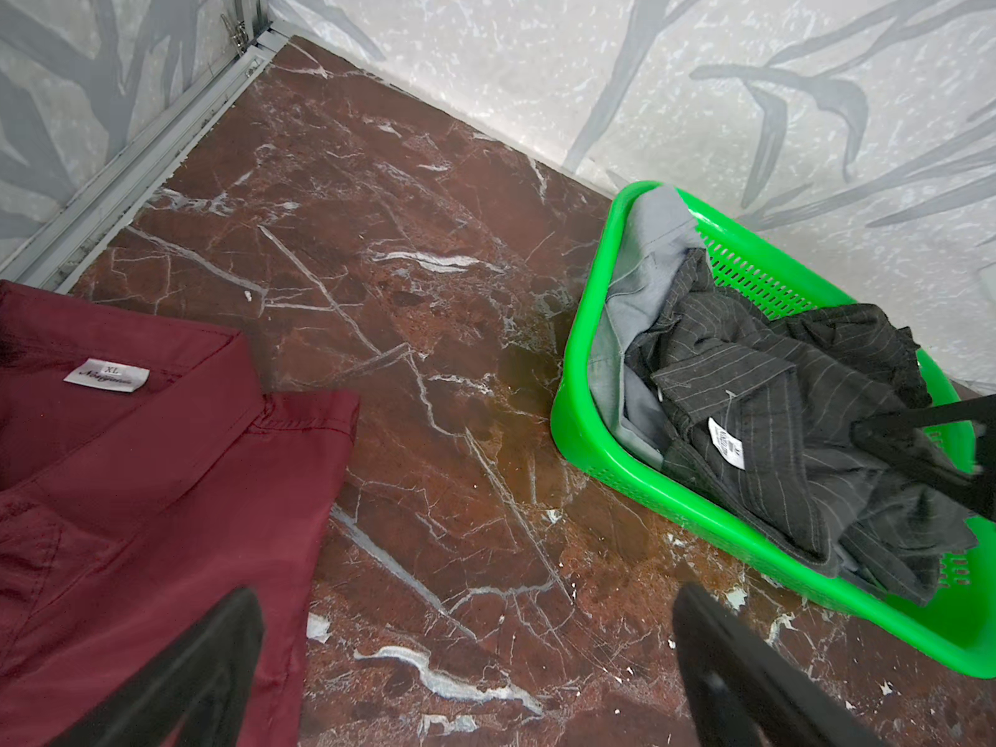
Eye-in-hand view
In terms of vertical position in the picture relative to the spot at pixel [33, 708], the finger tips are further up.
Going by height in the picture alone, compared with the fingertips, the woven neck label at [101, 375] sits higher.
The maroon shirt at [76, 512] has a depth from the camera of 207 millimeters.
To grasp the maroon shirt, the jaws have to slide left.
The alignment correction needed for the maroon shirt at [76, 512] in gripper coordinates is 191 millimeters left and 63 millimeters down.
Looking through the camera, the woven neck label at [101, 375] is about 242 millimeters away.
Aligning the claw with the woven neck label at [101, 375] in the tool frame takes 209 millimeters left and 22 millimeters down.
